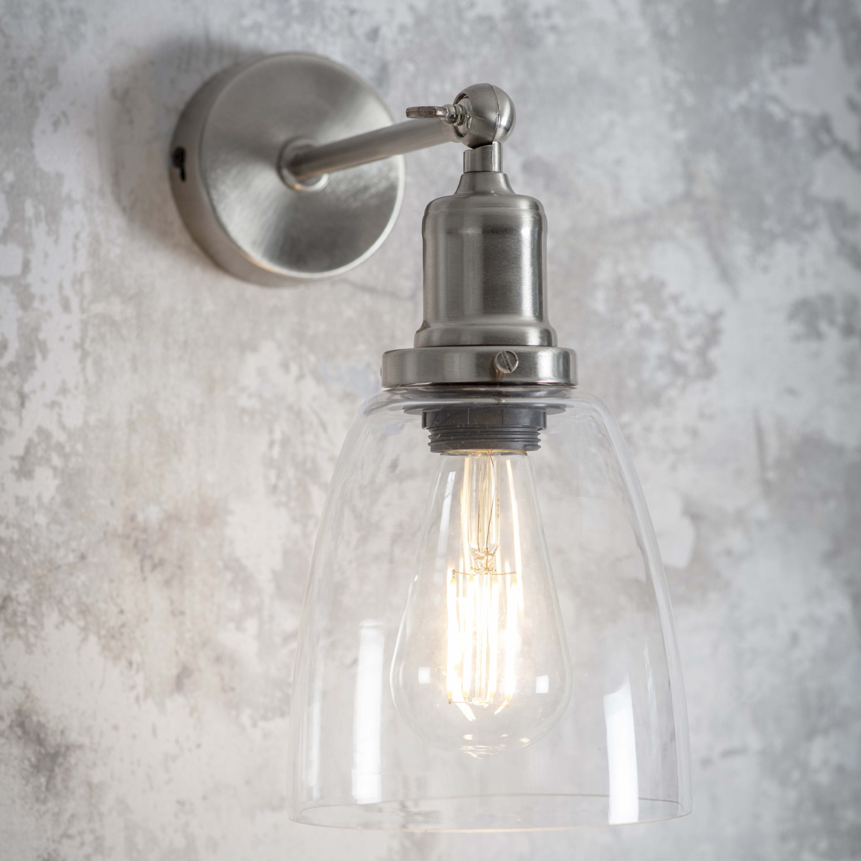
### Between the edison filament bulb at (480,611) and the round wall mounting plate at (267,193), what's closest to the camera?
edison filament bulb

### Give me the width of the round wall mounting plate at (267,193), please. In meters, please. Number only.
0.099

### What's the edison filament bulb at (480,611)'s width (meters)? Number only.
0.052

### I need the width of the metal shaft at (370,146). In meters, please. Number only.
0.011

